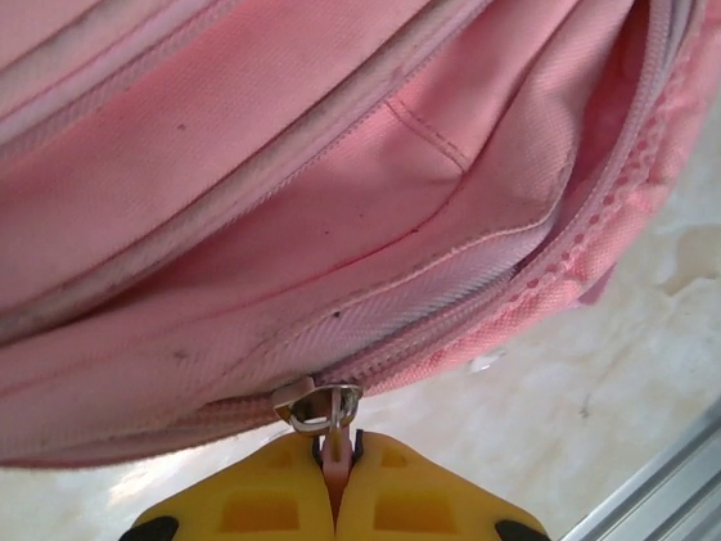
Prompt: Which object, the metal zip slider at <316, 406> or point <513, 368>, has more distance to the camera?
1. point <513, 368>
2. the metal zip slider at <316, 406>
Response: 1. point <513, 368>

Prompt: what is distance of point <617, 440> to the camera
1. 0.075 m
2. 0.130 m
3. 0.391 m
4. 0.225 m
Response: 4. 0.225 m

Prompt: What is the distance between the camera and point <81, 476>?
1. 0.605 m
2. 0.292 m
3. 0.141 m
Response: 3. 0.141 m

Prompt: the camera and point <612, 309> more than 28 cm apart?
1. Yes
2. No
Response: 2. No

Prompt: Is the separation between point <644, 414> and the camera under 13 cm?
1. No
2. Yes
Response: 1. No

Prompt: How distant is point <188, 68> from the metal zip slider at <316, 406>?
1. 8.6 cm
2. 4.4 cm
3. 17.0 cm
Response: 1. 8.6 cm

